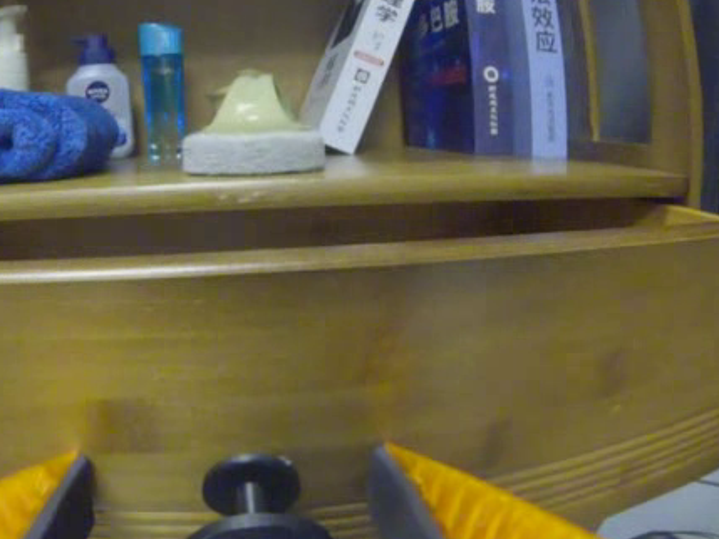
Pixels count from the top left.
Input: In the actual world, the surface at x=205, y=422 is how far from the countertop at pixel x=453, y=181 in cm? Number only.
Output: 17.4
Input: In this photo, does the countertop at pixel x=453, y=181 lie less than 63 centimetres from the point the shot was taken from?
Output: yes
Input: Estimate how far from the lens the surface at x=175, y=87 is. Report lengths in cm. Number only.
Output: 45.5
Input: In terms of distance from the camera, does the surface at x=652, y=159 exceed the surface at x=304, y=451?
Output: yes
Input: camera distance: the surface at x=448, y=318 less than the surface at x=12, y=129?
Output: yes
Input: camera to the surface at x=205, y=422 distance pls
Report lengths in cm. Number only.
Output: 13.8
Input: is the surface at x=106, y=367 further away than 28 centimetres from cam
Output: no
